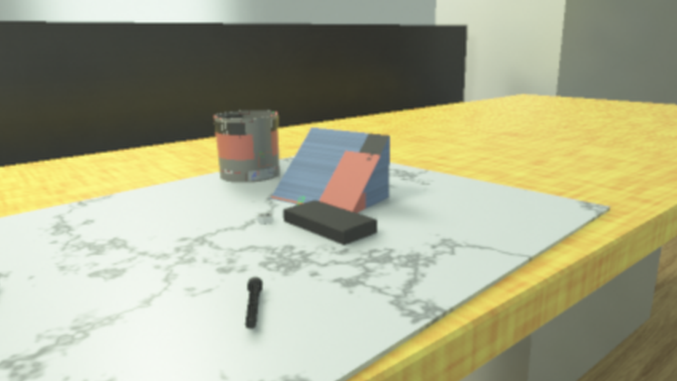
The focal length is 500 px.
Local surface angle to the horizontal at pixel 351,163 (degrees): 42
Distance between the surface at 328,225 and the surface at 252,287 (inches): 3
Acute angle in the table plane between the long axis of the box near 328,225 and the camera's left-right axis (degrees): 47
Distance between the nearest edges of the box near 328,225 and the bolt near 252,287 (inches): 3
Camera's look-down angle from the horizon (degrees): 16
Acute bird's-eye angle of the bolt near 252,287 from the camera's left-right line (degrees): 84
